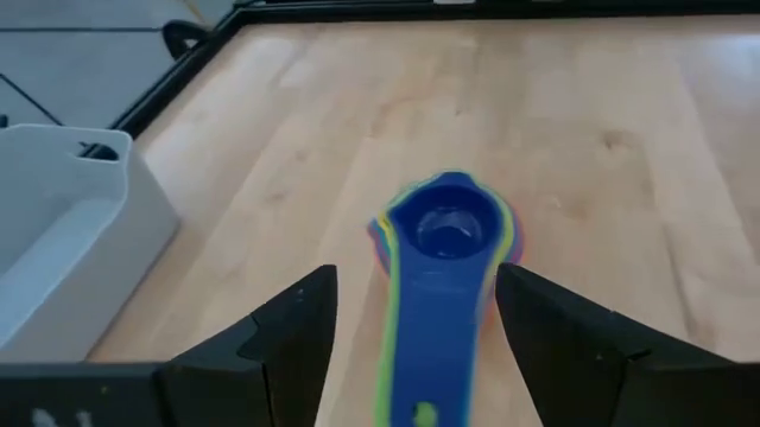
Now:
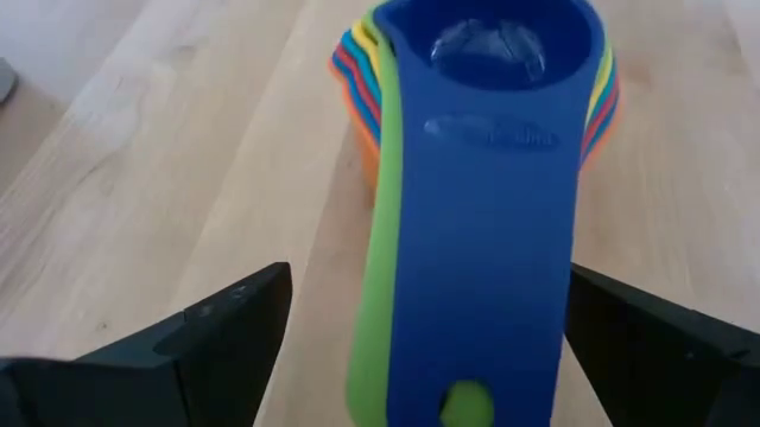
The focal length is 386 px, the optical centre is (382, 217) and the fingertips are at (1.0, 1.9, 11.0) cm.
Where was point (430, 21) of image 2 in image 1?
[416, 212]
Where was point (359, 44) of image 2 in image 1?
[380, 226]
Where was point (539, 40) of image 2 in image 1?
[477, 218]
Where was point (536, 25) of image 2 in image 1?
[473, 210]
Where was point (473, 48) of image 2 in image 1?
[443, 223]
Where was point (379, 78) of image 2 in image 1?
[390, 247]
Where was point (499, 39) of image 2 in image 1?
[456, 217]
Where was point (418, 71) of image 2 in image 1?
[408, 250]
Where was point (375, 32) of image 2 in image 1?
[388, 221]
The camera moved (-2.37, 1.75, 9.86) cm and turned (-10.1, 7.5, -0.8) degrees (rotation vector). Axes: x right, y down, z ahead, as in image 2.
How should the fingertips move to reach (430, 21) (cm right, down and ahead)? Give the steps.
In image 1: (416, 212)
Lens distortion: small
With the camera's turn undone = (416, 212) rotated by (10.1, -7.5, 0.8) degrees = (366, 143)
Parallax in y = 143 - 21 = 122 px
Pixels from centre = 143 - 217 = -74 px
Depth = (focal length * move down - pixels from centre * move ahead) / parallax = (386 * 1.75 - (-74) * 9.86) / 122 = (675.5 - (-729.64)) / 122 = 1405.14 / 122 = 11.5 cm
Right of the camera = (x - centre x) * depth / focal length = (430 - 382) * 11.5 / 386 = 1.4 cm
Down from the camera = (y - centre y) * depth / focal length = (21 - 217) * 11.5 / 386 = -5.8 cm
From the fingertips = (right, down, depth) - fingertips = (1.4, -5.8, 11.5) - (1.0, 1.9, 11.0) = (0.4, -7.7, 0.5) cm
Between the fingers? no
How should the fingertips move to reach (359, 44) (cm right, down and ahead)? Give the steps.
In image 1: (380, 226)
Lens distortion: small
With the camera's turn undone = (380, 226) rotated by (10.1, -7.5, 0.8) degrees = (329, 157)
Parallax in y = 157 - 44 = 113 px
Pixels from centre = 157 - 217 = -60 px
Depth = (focal length * move down - pixels from centre * move ahead) / parallax = (386 * 1.75 - (-60) * 9.86) / 113 = (675.5 - (-591.6)) / 113 = 1267.1 / 113 = 11.2 cm
Right of the camera = (x - centre x) * depth / focal length = (359 - 382) * 11.2 / 386 = -0.7 cm
Down from the camera = (y - centre y) * depth / focal length = (44 - 217) * 11.2 / 386 = -5.0 cm
From the fingertips = (right, down, depth) - fingertips = (-0.7, -5.0, 11.2) - (1.0, 1.9, 11.0) = (-1.7, -6.9, 0.2) cm
Between the fingers? no
